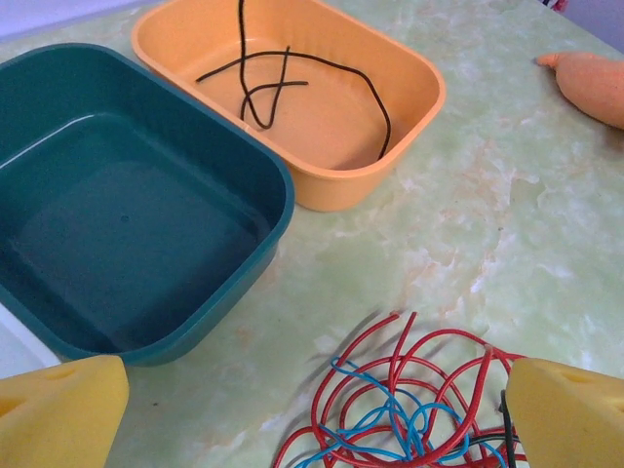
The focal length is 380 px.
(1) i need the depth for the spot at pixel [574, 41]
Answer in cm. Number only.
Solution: 47
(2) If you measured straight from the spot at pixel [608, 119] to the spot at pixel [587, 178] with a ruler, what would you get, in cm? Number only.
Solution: 8
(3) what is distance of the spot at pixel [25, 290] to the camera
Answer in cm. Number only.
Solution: 24
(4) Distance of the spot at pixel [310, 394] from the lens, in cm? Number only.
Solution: 24
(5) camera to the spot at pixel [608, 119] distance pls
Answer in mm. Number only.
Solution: 379
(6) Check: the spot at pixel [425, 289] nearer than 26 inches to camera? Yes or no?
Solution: yes
